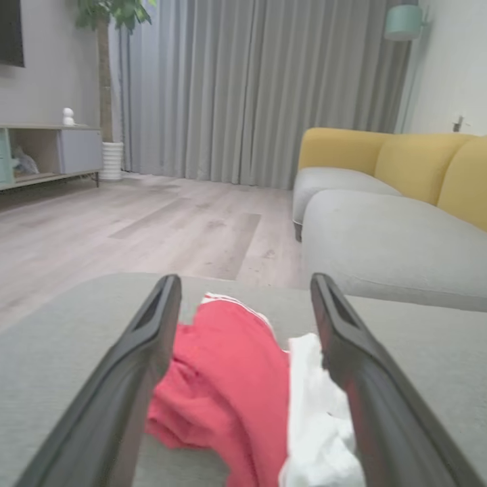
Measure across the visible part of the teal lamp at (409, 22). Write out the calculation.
Physical size ~ 28.5 cm
Opposite edges: (385, 22), (423, 22)
Apparent size = 423 - 385 = 38 px
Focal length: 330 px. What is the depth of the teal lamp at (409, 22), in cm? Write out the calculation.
Depth = focal length * physical size / apparent size = 330 * 28.5 / 38 = 247.5 cm
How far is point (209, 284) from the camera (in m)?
0.477
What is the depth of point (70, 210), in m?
2.100
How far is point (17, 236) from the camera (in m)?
1.584
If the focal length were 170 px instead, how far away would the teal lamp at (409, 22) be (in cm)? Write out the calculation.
Depth = focal length * physical size / apparent size = 170 * 28.5 / 38 = 127.5 cm
